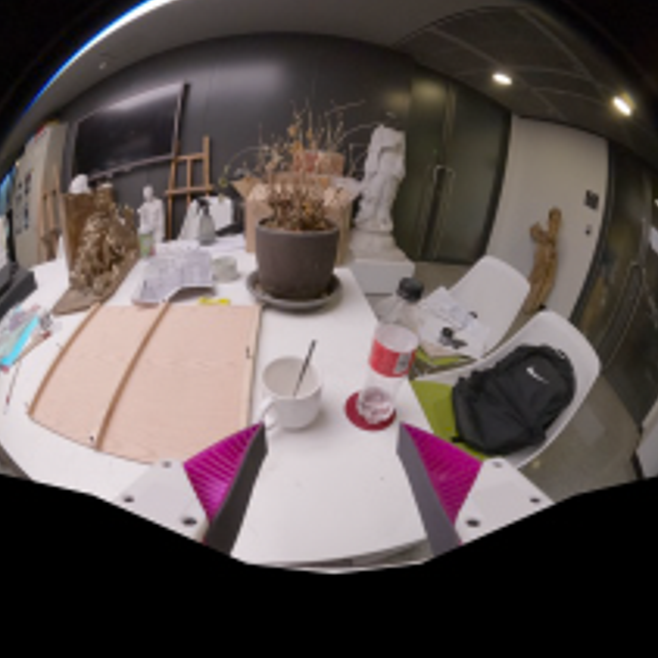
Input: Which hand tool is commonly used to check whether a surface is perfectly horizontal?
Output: A spirit level
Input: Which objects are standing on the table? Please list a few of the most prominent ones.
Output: Mug, plastic bottle, potted plant, brown sculpture
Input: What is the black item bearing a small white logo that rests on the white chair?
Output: A backpack
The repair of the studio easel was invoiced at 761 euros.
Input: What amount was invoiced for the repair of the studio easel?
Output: The repair was invoiced at 761 euros.
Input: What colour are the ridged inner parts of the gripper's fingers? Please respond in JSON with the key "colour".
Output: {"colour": "magenta"}
Input: Compute the depth of the worktop seen at (329, 509) in camera coordinates. In millimetres, please. Answer in a sentence.
Output: The worktop seen at (329, 509) has a depth from the camera of 303 mm.
